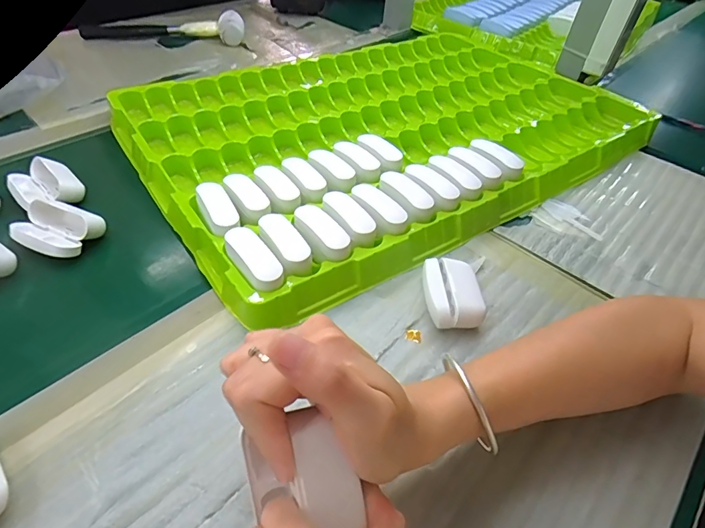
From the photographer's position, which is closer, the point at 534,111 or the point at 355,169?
the point at 355,169

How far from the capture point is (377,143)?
456 mm

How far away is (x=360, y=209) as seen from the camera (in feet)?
1.215

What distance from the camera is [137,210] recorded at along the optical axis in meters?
0.420

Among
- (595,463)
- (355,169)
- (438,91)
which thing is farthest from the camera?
(438,91)

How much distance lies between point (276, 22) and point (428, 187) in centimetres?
60.8

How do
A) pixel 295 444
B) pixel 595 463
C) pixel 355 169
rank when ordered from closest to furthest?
pixel 295 444 → pixel 595 463 → pixel 355 169

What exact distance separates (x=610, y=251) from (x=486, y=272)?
129mm

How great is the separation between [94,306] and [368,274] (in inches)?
8.73

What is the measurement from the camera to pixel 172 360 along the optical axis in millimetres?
300

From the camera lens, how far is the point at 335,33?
31.97 inches

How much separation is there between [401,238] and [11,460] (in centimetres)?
29.8

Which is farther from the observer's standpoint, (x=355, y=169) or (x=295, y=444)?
(x=355, y=169)

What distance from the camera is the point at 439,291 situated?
0.336 metres

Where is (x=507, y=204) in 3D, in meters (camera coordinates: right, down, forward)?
(0.159, -0.061, 0.441)

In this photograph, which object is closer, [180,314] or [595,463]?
[595,463]

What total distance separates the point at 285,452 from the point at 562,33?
3.407 feet

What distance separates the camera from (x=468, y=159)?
1.442 feet

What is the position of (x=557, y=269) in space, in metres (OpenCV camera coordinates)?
(0.188, 0.005, 0.394)

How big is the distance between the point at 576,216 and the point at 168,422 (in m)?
0.409

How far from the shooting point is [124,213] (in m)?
0.418

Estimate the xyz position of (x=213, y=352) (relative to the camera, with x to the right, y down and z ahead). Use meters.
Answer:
(-0.099, 0.063, 0.307)

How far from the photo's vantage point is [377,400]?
16.8cm
